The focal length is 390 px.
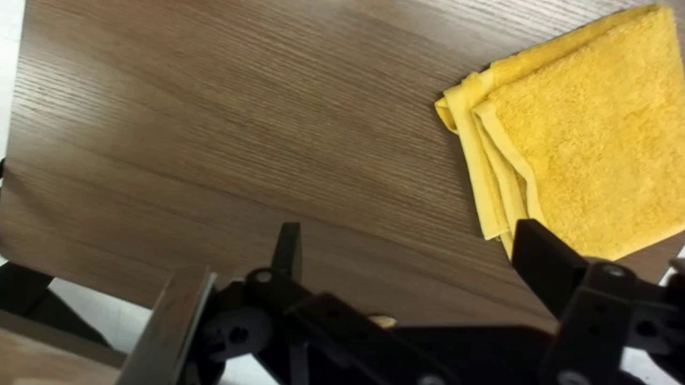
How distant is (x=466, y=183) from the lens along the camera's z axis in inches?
14.62

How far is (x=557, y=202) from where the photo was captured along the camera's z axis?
360 millimetres

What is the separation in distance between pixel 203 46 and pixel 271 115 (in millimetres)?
83

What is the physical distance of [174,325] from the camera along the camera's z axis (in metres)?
0.092

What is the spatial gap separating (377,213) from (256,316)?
0.914 feet

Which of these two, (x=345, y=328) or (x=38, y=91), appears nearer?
(x=345, y=328)

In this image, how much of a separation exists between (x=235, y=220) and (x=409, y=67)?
0.720 ft

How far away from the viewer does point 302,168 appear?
1.228ft

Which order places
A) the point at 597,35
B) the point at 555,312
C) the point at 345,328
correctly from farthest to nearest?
the point at 597,35 → the point at 555,312 → the point at 345,328

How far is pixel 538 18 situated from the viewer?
32.7cm

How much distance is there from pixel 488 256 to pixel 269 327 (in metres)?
0.323

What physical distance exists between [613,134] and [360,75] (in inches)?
8.84

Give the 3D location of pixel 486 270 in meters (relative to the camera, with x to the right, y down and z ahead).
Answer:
(0.144, 0.077, 0.393)

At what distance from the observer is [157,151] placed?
37.3 cm

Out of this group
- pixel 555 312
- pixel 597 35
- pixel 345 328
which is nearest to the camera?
pixel 345 328

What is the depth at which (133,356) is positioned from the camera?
0.274 ft

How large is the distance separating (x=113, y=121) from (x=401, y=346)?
38.4 centimetres

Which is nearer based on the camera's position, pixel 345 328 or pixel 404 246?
pixel 345 328

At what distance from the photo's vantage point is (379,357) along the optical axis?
0.244ft

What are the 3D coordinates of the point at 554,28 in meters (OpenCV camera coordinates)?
(0.177, -0.139, 0.329)

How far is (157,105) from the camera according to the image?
363 millimetres

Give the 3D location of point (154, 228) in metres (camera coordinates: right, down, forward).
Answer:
(-0.189, 0.034, 0.394)

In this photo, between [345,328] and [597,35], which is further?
[597,35]
